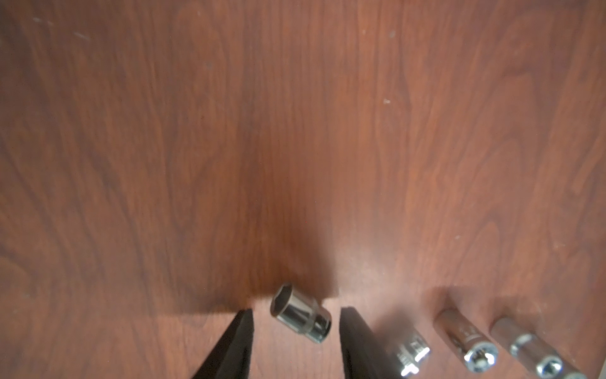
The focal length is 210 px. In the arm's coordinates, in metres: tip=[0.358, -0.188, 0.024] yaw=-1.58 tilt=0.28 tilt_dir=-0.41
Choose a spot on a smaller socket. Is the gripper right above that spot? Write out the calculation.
Smaller socket: at (295, 308)
Going straight down, the gripper lands at: (298, 314)
Offset right in the picture ≈ -0.002 m
Offset up in the picture ≈ 0.006 m
Picture right, in the arm's axes = (cos(yaw), sin(yaw)) = (cos(-1.58), sin(-1.58)) = (-0.009, -1.000)
Picture up, in the arm's axes = (-sin(yaw), cos(yaw)) = (1.000, -0.009)
Move = offset right · picture right + offset up · picture up = -0.002 · (-0.009, -1.000) + 0.006 · (1.000, -0.009) = (0.006, 0.002) m
New position = tip + move = (0.358, -0.188) + (0.006, 0.002) = (0.364, -0.186) m
Distance to move = √(0.006² + 0.002²) = 0.006 m
Lined up (within 0.02 m)? 0.006 < 0.02, so yes
